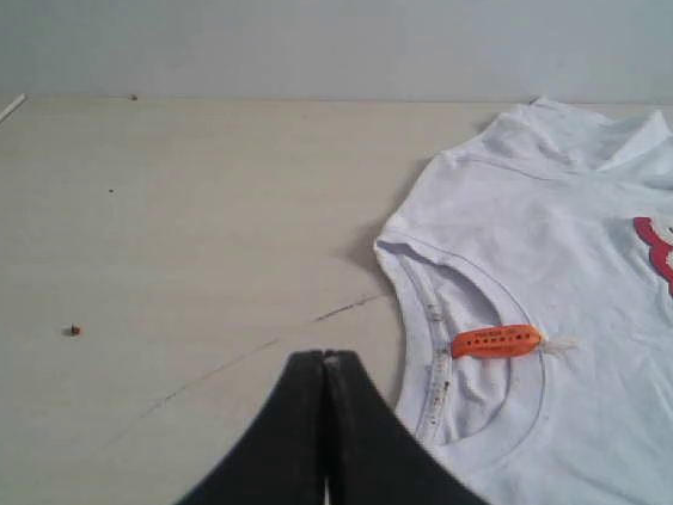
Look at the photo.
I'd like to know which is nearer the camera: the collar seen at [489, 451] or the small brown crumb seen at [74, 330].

The collar, it seems.

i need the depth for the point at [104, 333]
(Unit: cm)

That's 36.5 cm.

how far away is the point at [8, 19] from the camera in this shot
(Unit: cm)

60.2 cm or so.

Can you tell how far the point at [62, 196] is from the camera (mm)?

It's roughly 490 mm from the lens.

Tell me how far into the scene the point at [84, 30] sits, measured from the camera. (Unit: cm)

It's roughly 60.9 cm from the lens.

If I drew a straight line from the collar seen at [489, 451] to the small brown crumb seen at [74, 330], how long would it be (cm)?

They're about 25.4 cm apart.

